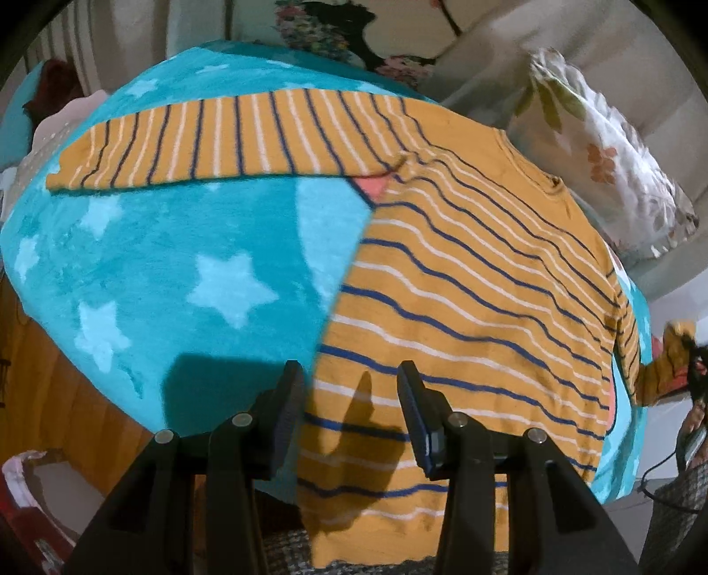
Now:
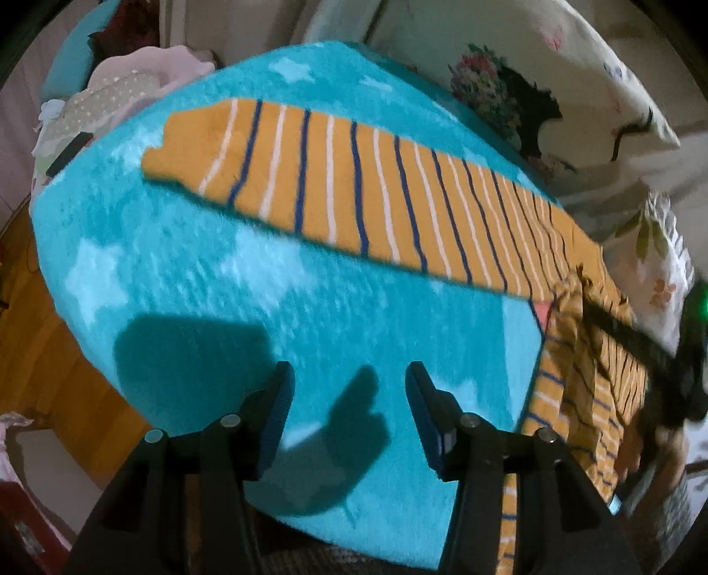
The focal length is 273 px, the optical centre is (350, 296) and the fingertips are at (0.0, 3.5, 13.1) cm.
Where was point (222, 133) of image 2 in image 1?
[89, 150]
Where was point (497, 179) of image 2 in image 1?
[313, 93]
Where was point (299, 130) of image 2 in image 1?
[132, 127]
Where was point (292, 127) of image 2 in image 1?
[129, 127]
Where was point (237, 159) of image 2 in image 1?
[93, 161]
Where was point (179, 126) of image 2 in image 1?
[67, 155]
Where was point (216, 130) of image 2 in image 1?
[85, 150]
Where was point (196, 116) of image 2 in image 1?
[74, 146]
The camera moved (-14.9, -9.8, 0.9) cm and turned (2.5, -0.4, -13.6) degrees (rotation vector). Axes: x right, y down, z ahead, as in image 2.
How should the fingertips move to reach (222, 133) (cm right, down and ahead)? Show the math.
Match in image 1: (89, 150)
Lens distortion: too large to triangulate
Estimated depth ≈ 15.7 cm
Right of the camera ≈ -9.4 cm
Down from the camera ≈ -11.9 cm
Offset = (right, down, depth) - fingertips = (-9.4, -11.9, 15.7) - (0.0, 3.5, 13.1) = (-9.4, -15.4, 2.6) cm
Between the fingers? no
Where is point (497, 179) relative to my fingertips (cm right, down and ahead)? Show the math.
Match in image 1: (313, 93)
Lens distortion: too large to triangulate
Estimated depth ≈ 24.9 cm
Right of the camera ≈ 16.2 cm
Down from the camera ≈ -12.9 cm
Offset = (right, down, depth) - fingertips = (16.2, -12.9, 24.9) - (0.0, 3.5, 13.1) = (16.2, -16.4, 11.8) cm
Between the fingers? no
